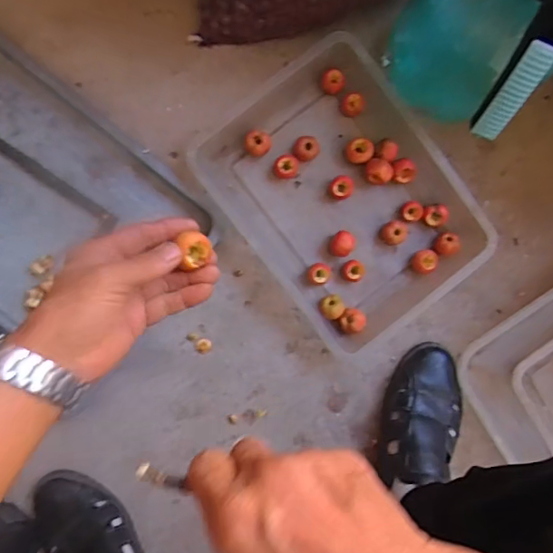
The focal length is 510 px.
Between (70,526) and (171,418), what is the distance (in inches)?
6.29

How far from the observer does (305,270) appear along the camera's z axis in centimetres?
63.3

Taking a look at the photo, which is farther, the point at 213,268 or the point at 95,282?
the point at 213,268

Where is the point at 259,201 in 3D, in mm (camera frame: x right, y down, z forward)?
(-21, -93, 633)

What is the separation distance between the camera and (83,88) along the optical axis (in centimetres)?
59.7

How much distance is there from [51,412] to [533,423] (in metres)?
0.556

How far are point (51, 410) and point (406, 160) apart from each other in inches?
18.64

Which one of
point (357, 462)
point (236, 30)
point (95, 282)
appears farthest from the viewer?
point (236, 30)

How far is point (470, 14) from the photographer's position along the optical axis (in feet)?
1.577

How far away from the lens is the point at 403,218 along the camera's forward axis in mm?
633

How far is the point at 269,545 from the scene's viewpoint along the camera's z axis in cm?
19.9

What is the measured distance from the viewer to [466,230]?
24.62 inches

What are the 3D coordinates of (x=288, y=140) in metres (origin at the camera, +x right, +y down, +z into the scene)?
(0.015, -0.167, 0.623)

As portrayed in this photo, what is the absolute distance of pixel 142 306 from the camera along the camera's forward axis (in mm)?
381

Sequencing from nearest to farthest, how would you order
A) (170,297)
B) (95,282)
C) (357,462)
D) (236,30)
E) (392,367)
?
1. (357,462)
2. (95,282)
3. (170,297)
4. (236,30)
5. (392,367)

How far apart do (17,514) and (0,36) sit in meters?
0.558

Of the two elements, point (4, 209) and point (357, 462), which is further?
point (4, 209)

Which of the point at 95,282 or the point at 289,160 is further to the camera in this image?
the point at 289,160

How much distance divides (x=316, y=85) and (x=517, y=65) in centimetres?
26.8

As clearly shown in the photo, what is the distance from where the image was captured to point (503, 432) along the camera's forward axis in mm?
632

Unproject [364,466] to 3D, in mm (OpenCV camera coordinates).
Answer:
(42, 90, 241)

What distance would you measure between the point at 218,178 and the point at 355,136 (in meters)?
0.177

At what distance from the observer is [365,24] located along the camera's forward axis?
0.604 meters
